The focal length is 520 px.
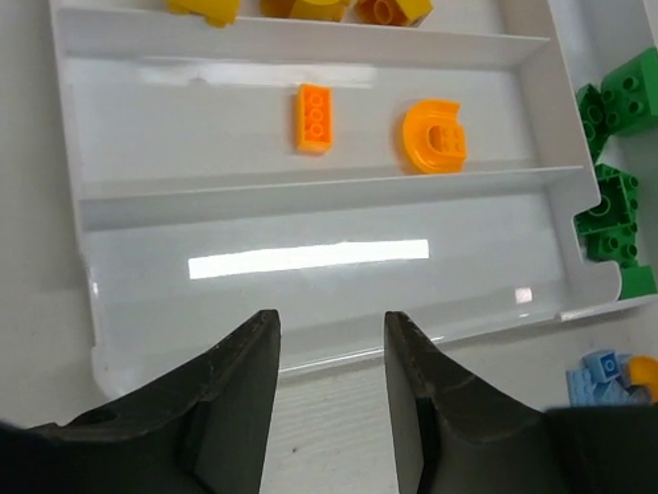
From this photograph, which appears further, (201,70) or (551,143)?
(551,143)

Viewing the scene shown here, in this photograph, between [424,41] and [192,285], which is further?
[424,41]

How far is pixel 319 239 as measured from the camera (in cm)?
26.1

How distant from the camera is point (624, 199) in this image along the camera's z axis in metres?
0.294

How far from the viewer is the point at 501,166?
30.9 centimetres

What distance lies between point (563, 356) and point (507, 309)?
0.050 meters

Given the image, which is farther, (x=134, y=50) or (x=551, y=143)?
(x=551, y=143)

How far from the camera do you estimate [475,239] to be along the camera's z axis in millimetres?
292

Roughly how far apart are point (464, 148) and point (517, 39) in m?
0.072

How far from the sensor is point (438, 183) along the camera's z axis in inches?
10.42

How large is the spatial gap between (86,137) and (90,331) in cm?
8.5

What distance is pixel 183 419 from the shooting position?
0.242 ft

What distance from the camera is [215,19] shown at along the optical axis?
22.3cm

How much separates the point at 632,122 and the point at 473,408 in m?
0.308

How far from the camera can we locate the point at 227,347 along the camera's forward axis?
0.368ft

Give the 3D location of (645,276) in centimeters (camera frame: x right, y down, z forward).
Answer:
(18.5, 1.7, 29.1)

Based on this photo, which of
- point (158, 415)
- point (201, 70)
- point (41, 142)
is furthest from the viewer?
point (201, 70)

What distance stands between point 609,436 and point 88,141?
245 millimetres

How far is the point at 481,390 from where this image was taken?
87 mm

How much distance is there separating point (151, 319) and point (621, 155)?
0.322m

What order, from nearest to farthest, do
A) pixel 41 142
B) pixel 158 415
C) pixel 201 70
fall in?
pixel 158 415 → pixel 41 142 → pixel 201 70

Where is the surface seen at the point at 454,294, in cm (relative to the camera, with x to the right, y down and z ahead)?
(6.9, 2.6, 28.0)

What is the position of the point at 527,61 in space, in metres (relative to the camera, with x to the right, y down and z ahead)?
(0.124, -0.116, 0.320)
